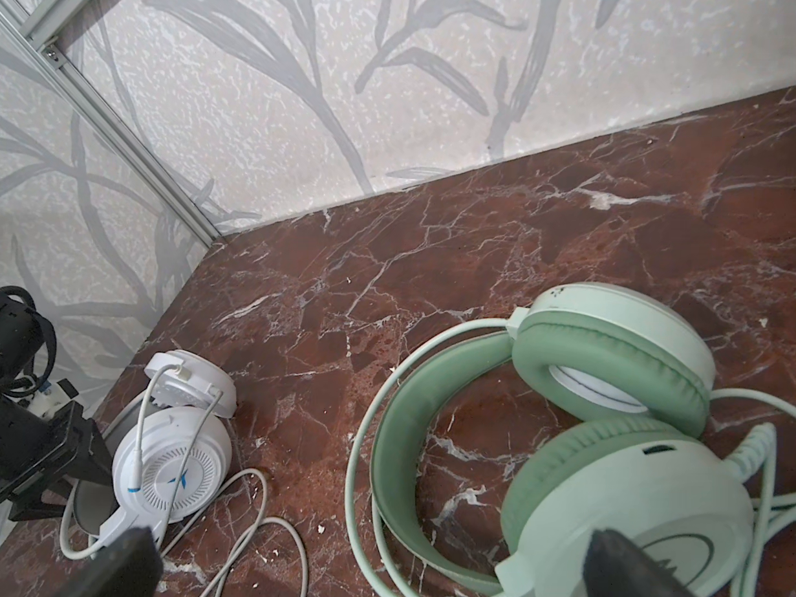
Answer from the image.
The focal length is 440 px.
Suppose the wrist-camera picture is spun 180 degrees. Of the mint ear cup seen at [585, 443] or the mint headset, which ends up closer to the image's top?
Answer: the mint ear cup
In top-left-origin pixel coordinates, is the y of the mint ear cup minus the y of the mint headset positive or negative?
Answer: positive
